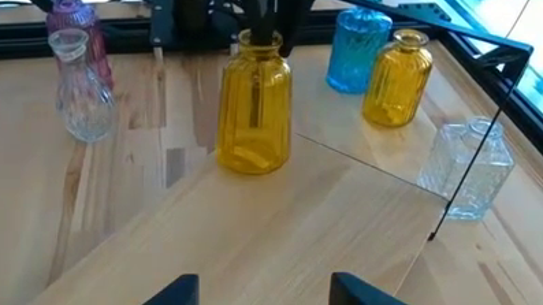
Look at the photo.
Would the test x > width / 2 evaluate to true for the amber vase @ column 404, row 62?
yes
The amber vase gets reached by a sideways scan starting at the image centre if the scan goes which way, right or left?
right
